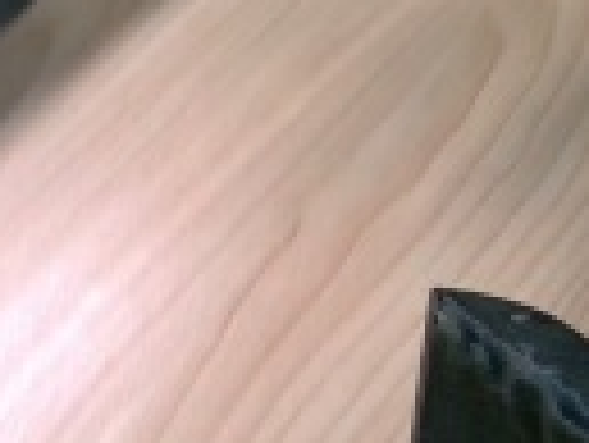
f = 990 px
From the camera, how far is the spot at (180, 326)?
25.2 centimetres.

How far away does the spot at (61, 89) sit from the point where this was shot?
28.4 centimetres.

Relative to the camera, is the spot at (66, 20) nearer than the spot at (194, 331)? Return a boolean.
False

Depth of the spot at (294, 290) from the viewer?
27.4 centimetres.

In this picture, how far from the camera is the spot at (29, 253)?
24.7 centimetres.

